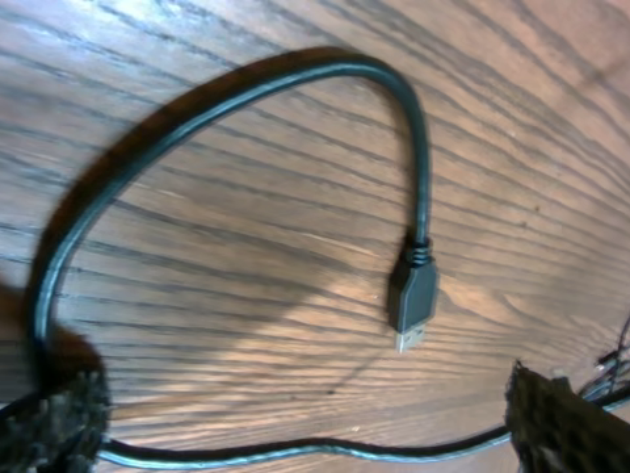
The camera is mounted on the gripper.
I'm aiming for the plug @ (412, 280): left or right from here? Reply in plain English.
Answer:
To center on the plug @ (412, 280), the arm must translate right.
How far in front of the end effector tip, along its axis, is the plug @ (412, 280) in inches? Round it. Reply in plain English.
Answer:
The forward offset of the plug @ (412, 280) from the gripper's fingertips along the tool axis is 2 inches.
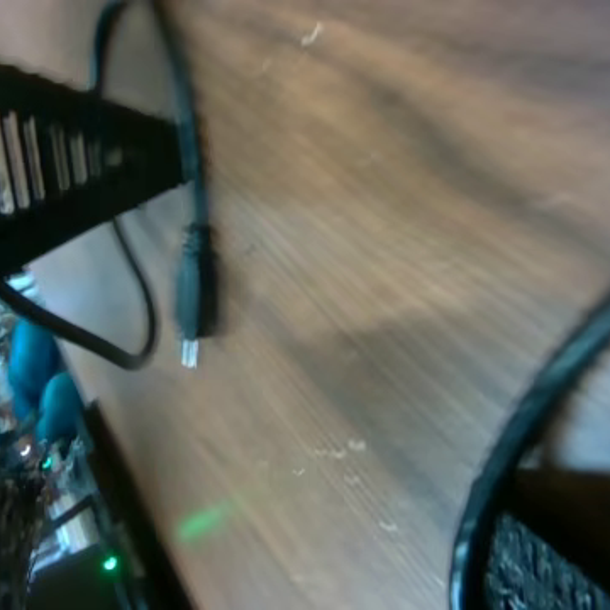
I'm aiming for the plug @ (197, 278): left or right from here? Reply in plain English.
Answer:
To center on the plug @ (197, 278), the arm must translate left.
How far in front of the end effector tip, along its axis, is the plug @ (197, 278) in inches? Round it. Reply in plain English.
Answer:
The forward offset of the plug @ (197, 278) from the gripper's fingertips along the tool axis is 3 inches.
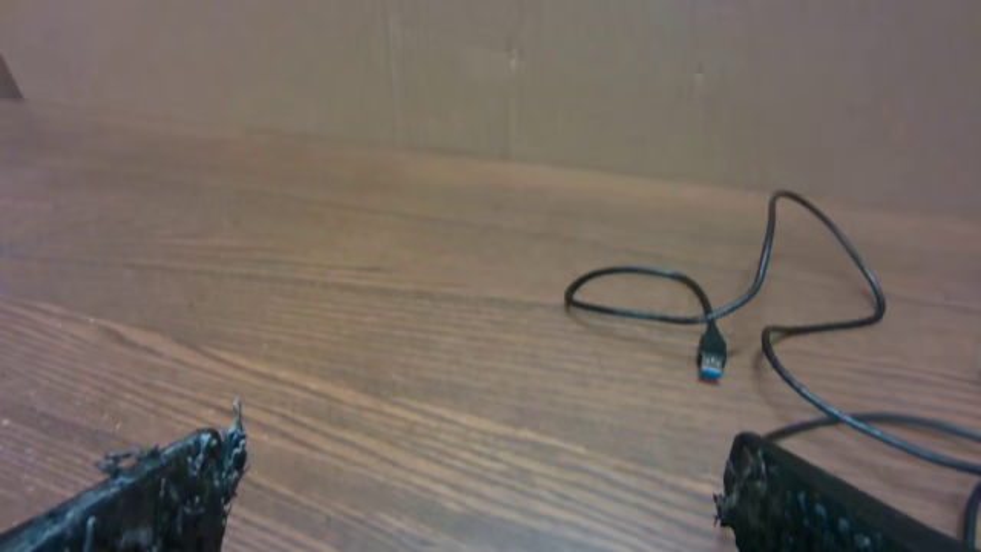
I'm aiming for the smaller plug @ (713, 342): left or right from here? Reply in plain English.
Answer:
To center on the smaller plug @ (713, 342), the arm must translate right.
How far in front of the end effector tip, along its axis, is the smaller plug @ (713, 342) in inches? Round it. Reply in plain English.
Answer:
The forward offset of the smaller plug @ (713, 342) from the gripper's fingertips along the tool axis is 8 inches.
